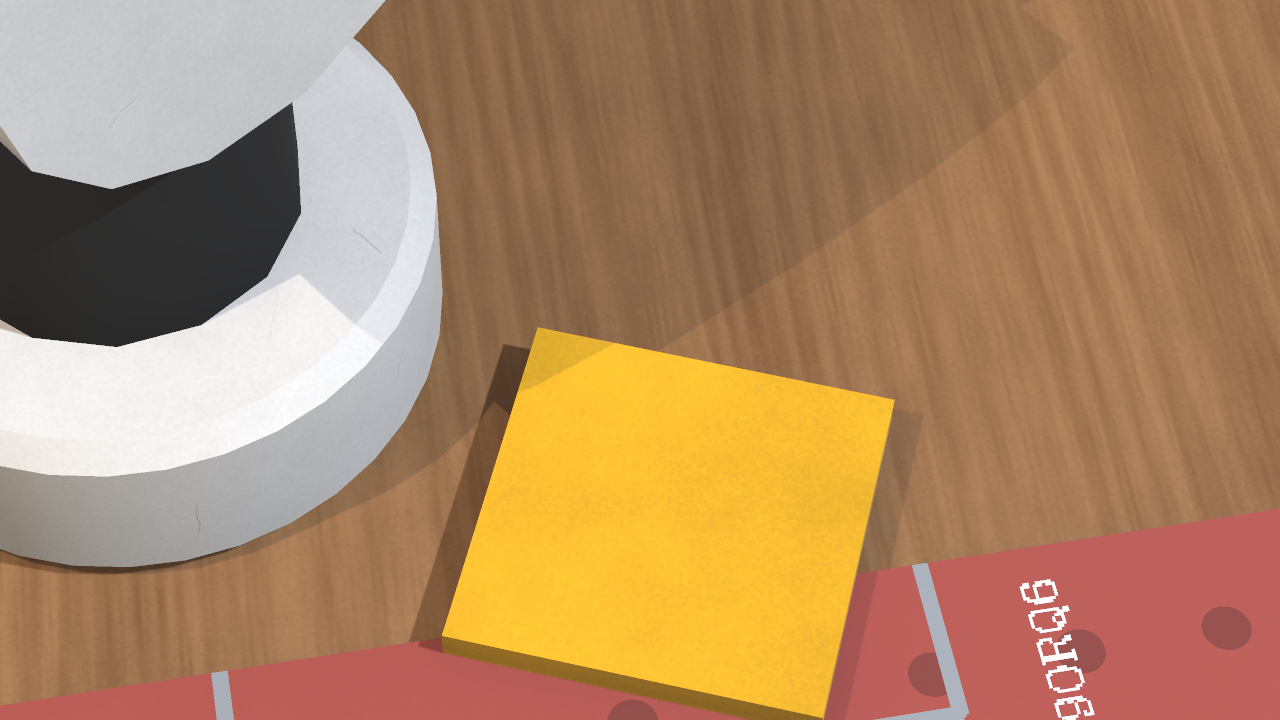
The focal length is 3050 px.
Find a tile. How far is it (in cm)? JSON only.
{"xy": [672, 529], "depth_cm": 48.8}
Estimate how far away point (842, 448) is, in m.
0.497
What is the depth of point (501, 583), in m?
0.482
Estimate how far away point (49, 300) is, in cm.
46.6
